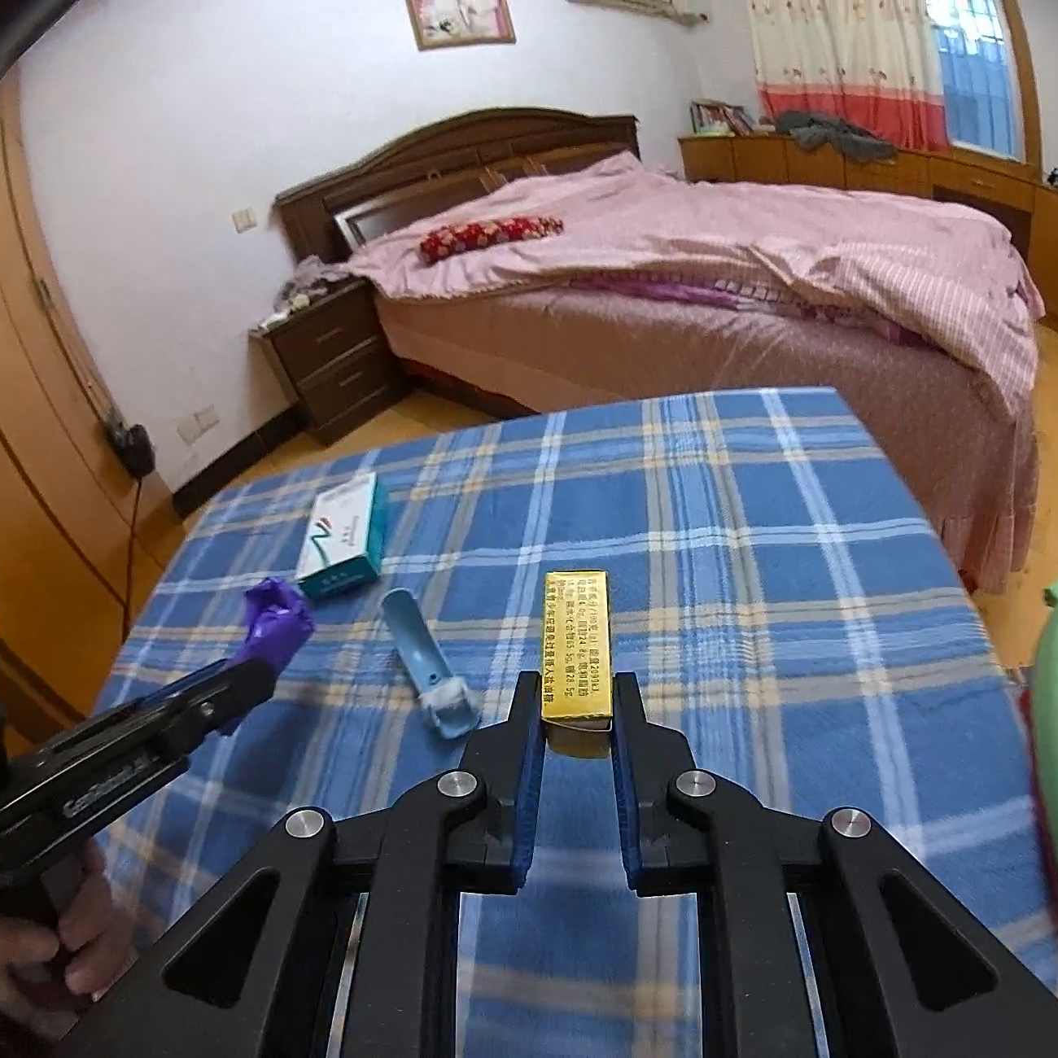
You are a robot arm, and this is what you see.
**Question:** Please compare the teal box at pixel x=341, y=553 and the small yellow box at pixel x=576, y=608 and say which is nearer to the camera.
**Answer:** small yellow box

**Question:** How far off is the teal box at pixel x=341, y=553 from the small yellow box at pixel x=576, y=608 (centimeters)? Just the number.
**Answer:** 19.1

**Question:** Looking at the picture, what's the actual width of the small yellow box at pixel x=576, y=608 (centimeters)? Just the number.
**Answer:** 1.6

